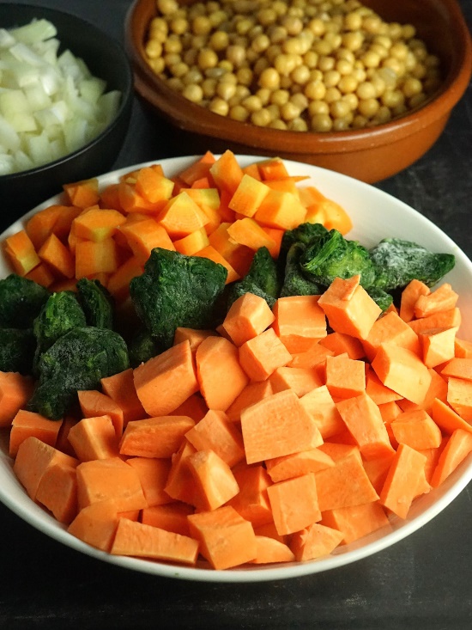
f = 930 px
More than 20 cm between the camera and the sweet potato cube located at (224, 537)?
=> Yes
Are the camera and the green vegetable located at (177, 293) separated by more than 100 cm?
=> No
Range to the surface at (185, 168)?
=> 52.6 cm or so.
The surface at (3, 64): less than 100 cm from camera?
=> Yes
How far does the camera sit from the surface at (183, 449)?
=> It's about 39.0 cm away.
